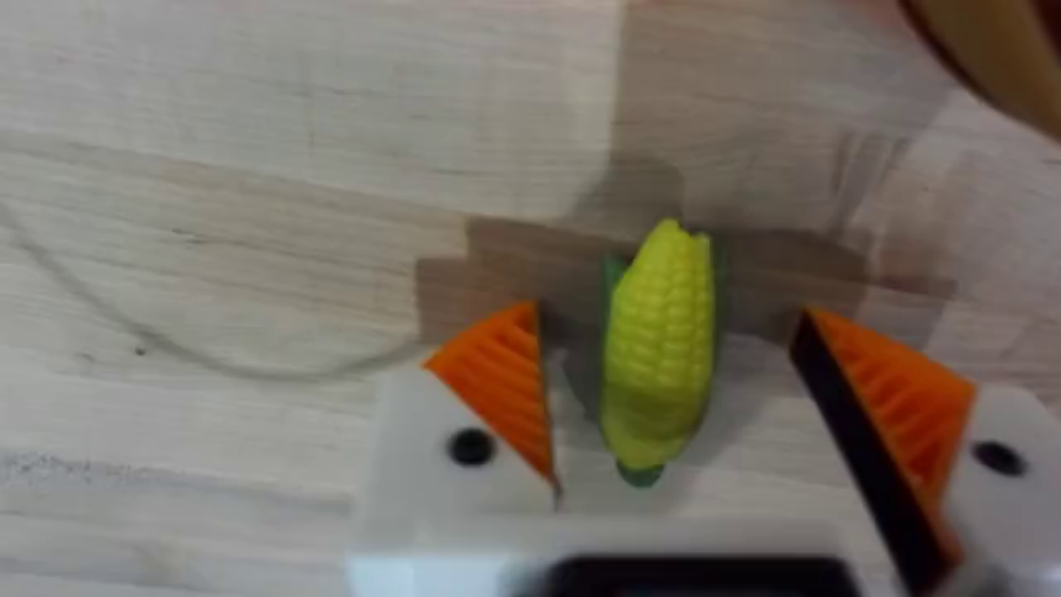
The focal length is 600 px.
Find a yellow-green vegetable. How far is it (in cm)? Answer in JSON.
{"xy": [660, 315], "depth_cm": 16.4}
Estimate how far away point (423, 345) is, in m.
0.207
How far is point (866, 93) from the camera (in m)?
0.158
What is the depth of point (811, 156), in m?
0.167
